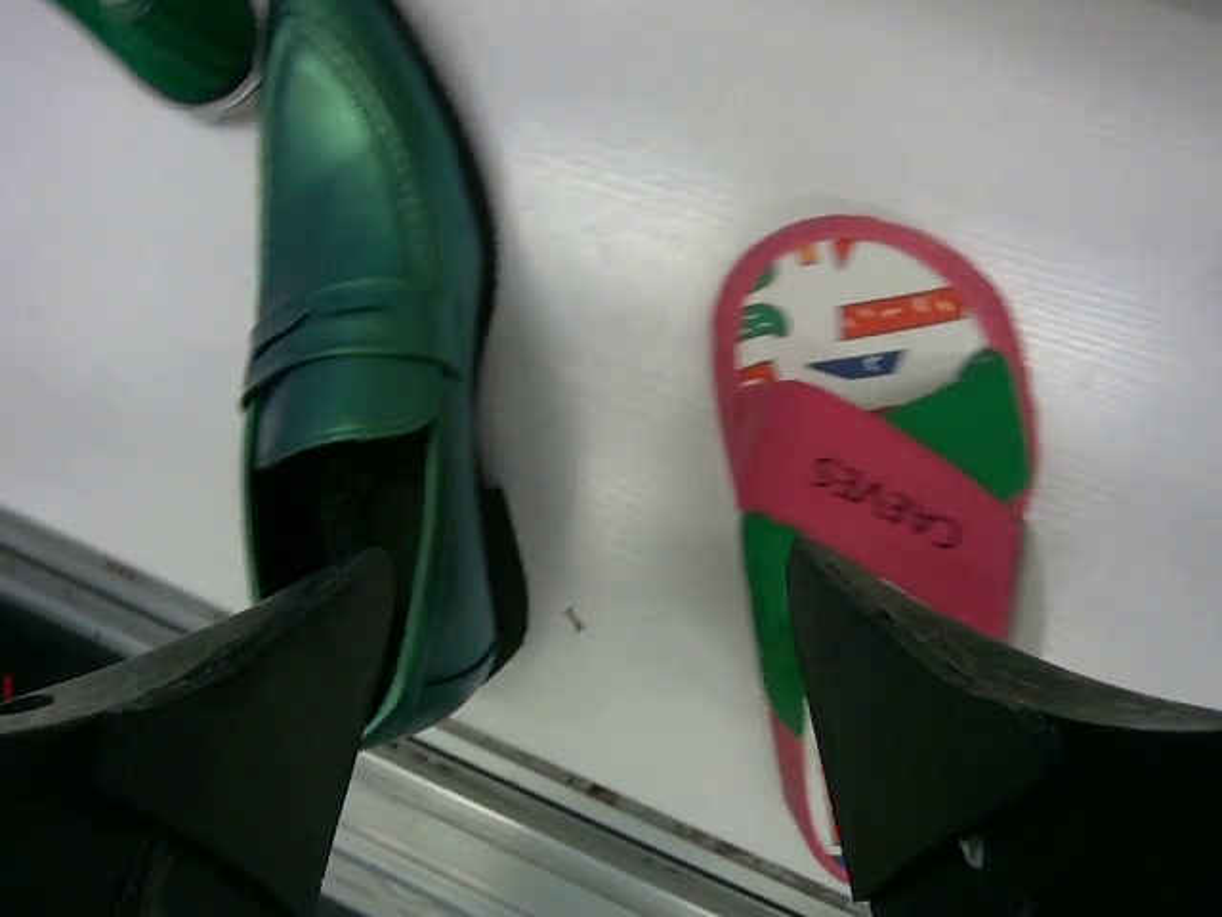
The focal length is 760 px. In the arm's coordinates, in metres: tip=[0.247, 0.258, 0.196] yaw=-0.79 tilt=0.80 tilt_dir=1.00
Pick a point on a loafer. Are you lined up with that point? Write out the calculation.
Loafer: at (188, 48)
Spot straight below the gripper: (695, 471)
Error right in the image ≈ -0.188 m
Error up in the image ≈ 0.168 m
Image right, in the arm's axes = (cos(yaw), sin(yaw)) = (cos(-0.79), sin(-0.79)) = (0.704, -0.710)
Image up, in the arm's axes = (-sin(yaw), cos(yaw)) = (0.710, 0.704)
Move = error right * image right + error up * image up = -0.188 * (0.704, -0.710) + 0.168 * (0.710, 0.704) = (-0.013, 0.252) m
New position = tip + move = (0.247, 0.258) + (-0.013, 0.252) = (0.234, 0.510) m
Length of the move = sqrt((-0.013)^2 + 0.252^2) = 0.252 m
Lined up (within 0.02 m)? 0.252 >= 0.02, so no
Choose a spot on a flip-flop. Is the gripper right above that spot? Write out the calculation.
Flip-flop: at (884, 449)
Spot straight below the gripper: (695, 471)
Error right in the image ≈ 0.066 m
Error up in the image ≈ 0.015 m
Image right, in the arm's axes = (cos(yaw), sin(yaw)) = (cos(-0.79), sin(-0.79)) = (0.704, -0.710)
Image up, in the arm's axes = (-sin(yaw), cos(yaw)) = (0.710, 0.704)
Move = error right * image right + error up * image up = 0.066 * (0.704, -0.710) + 0.015 * (0.710, 0.704) = (0.057, -0.036) m
New position = tip + move = (0.247, 0.258) + (0.057, -0.036) = (0.304, 0.222) m
Length of the move = sqrt(0.057^2 + (-0.036)^2) = 0.067 m
Lined up (within 0.02 m)? 0.067 >= 0.02, so no
